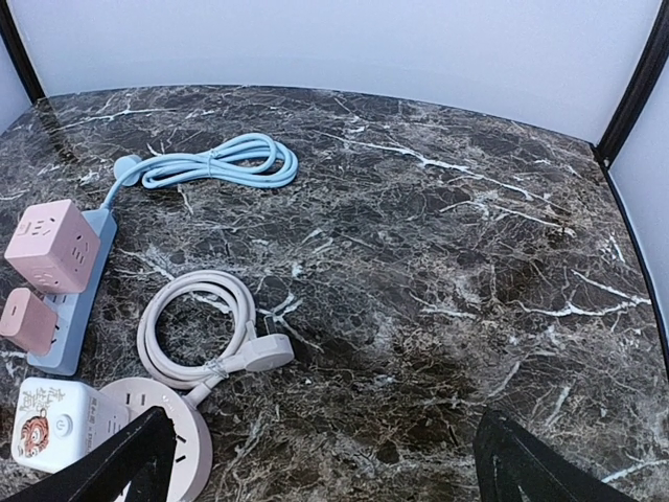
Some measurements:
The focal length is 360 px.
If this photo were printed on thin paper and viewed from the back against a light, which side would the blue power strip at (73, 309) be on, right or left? right
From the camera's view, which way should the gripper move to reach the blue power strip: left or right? left
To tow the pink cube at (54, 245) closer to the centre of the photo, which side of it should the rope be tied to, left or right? right
